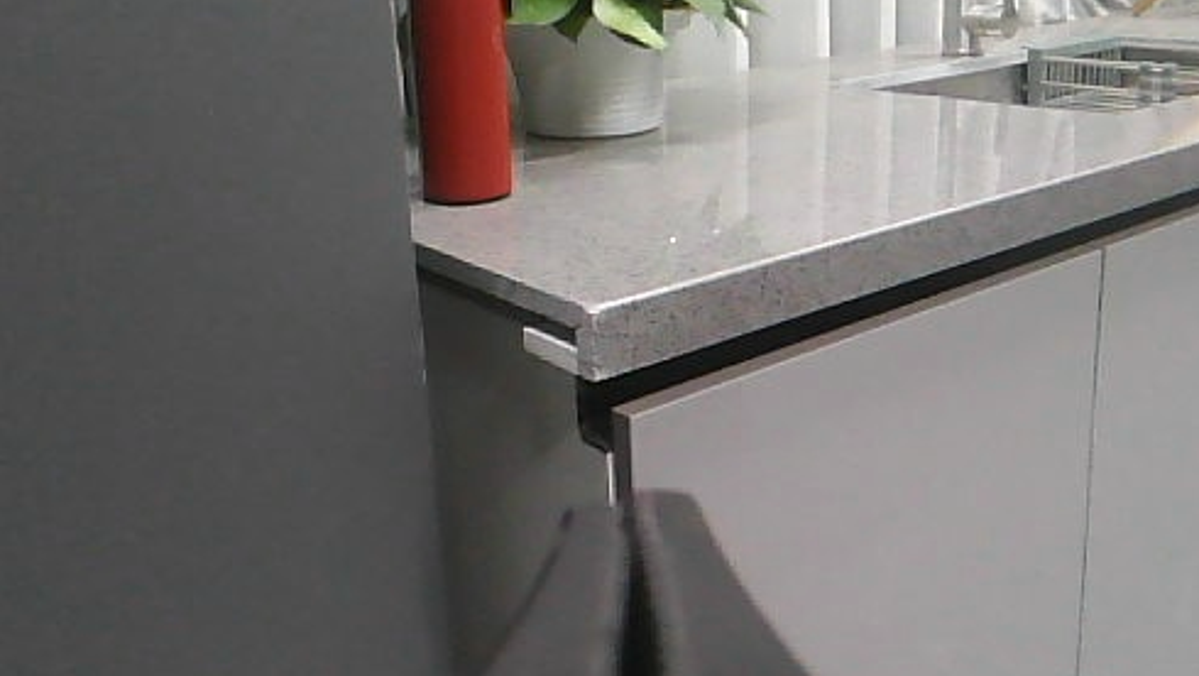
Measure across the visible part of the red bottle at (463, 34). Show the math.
Actual size ≈ 6.9 cm
Opposite edges: (412, 38), (505, 31)
Size in pixels = sqrt((505 - 412)^2 + (38 - 31)^2) = 93 px
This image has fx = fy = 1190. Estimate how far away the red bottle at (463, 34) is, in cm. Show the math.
Depth = focal length * actual size / size in pixels = 1190 * 6.9 / 93 = 88.3 cm
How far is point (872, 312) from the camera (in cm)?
84.6
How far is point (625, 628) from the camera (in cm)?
8.9
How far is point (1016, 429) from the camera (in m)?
0.95
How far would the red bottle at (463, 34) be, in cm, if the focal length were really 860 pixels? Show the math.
Depth = focal length * actual size / size in pixels = 860 * 6.9 / 93 = 63.8 cm
